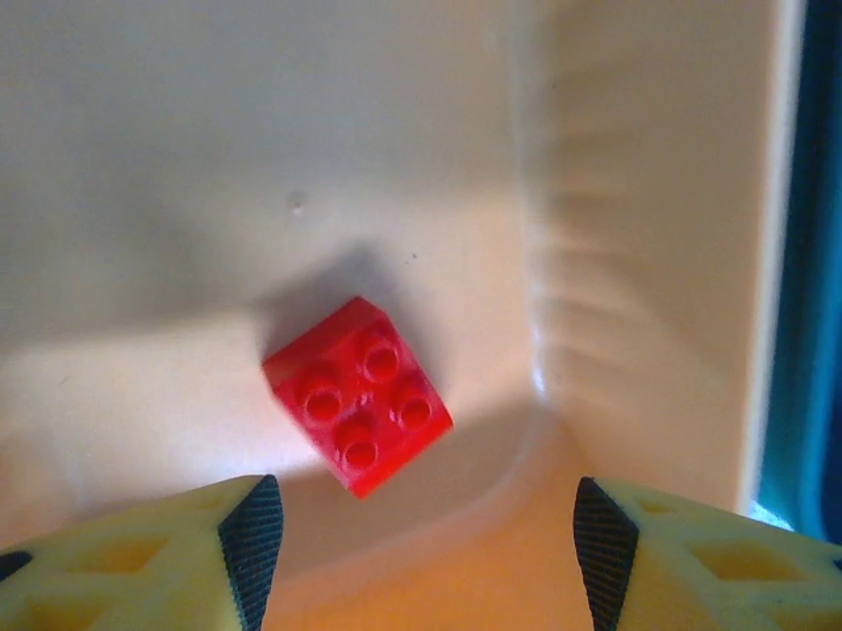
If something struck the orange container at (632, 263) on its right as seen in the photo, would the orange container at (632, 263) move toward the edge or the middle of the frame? The middle.
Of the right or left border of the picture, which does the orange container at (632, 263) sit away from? Left.
